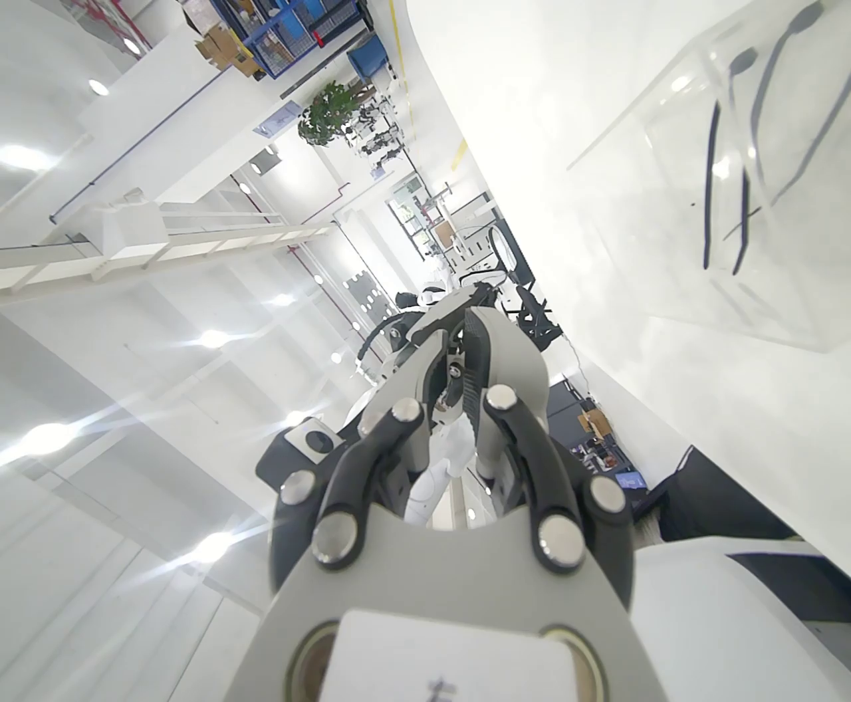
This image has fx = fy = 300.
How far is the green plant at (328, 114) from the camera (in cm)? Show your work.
Real size ≈ 105.1 cm
Edges: (307, 142), (348, 91)
Size in the image = sqrt((348 - 307)^2 + (142 - 91)^2) = 65 px
Distance from the camera = focal length * real size / size in the image = 300 * 105.1 / 65 = 485.1 cm
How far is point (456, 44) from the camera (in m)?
0.32
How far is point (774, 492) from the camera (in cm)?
20.8
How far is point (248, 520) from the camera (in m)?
3.93
